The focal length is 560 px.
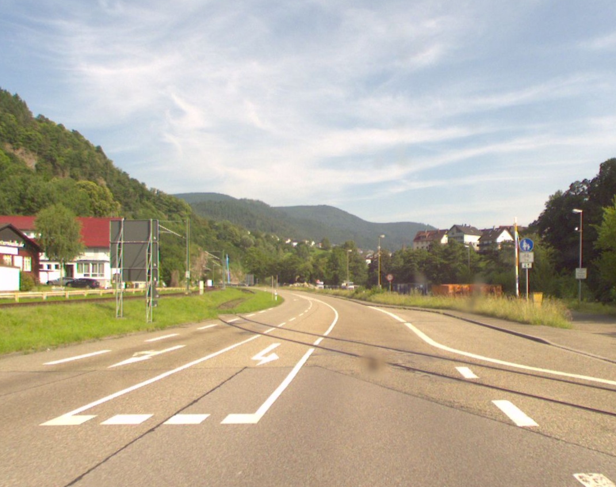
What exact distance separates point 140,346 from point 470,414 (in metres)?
12.4

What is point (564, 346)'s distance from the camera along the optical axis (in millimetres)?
13474

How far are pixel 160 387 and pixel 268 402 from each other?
2289 millimetres

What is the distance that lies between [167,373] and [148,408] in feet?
10.8

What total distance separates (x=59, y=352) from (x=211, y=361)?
563 centimetres

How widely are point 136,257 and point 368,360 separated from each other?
59.7 feet

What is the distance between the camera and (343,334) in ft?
61.9

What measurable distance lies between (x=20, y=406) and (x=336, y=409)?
4121mm

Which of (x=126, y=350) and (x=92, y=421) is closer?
(x=92, y=421)

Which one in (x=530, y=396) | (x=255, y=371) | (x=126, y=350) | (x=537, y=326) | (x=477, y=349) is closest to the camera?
(x=530, y=396)

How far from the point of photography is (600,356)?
11356 mm

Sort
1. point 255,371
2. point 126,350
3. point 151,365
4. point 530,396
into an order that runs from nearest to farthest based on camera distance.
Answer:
point 530,396
point 255,371
point 151,365
point 126,350

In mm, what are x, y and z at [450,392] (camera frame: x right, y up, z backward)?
(2028, -2082, -7593)

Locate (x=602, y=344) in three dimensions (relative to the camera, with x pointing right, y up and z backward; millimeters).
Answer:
(7472, -2513, -13265)

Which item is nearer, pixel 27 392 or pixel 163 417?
pixel 163 417

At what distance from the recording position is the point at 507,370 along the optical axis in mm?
9590

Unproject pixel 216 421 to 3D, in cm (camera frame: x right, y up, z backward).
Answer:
(-100, -198, -624)

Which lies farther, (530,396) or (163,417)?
(530,396)

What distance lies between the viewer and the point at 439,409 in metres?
6.41

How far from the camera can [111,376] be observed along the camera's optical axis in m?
10.2

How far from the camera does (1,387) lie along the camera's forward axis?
9246mm

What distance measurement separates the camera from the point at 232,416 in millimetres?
6515

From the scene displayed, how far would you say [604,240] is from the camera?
29.1 meters
